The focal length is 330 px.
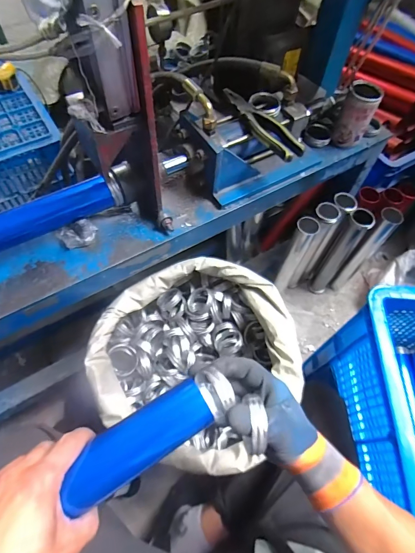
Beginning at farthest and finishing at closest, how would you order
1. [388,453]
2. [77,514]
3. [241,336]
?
[241,336] → [388,453] → [77,514]

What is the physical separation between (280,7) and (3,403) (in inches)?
41.88

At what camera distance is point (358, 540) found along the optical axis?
332 mm

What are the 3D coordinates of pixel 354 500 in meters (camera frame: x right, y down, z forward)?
(0.147, 0.224, 0.334)

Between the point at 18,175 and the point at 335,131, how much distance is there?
791 millimetres

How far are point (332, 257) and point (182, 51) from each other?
28.18 inches

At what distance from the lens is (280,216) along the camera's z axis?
107.8cm

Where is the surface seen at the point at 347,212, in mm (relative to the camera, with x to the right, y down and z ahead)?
(356, -163, 843)

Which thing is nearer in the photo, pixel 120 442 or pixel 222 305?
pixel 120 442

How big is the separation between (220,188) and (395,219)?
48.3cm

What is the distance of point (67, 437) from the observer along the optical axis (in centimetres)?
29.6

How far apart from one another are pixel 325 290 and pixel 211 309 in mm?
579

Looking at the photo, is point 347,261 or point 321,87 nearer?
point 321,87

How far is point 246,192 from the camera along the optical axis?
0.64m

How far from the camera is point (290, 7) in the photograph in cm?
69.2

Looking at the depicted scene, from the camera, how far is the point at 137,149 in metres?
0.51

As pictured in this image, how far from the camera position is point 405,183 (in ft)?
2.80

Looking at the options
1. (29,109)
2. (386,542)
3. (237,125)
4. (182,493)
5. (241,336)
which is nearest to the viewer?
(386,542)

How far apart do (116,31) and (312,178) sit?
50.7cm

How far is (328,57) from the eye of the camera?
2.164 ft

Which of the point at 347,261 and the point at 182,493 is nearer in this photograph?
the point at 182,493

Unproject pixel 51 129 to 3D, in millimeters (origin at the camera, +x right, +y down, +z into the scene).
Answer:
(-405, -381, 862)

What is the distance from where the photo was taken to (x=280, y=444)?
0.33 m
